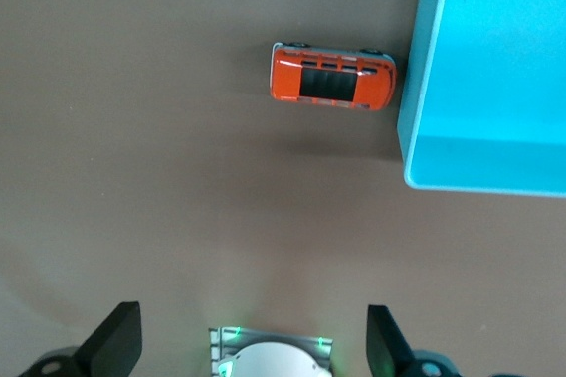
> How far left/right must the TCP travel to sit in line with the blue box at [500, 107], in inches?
right 9.4 in
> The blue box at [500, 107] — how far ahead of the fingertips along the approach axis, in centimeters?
24.1 cm
